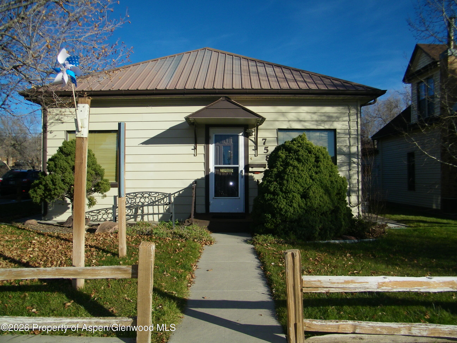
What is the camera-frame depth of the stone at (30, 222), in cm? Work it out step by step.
Edge pixels: (24, 223), (37, 222)
Physical size across the view ≈ 29.5 cm
Size in pixels = √((37 - 24)² + (223 - 222)²) = 13 px
Focal length ≈ 370 px
Depth = focal length · physical size / size in pixels = 370 · 29.5 / 13 = 839.6 cm
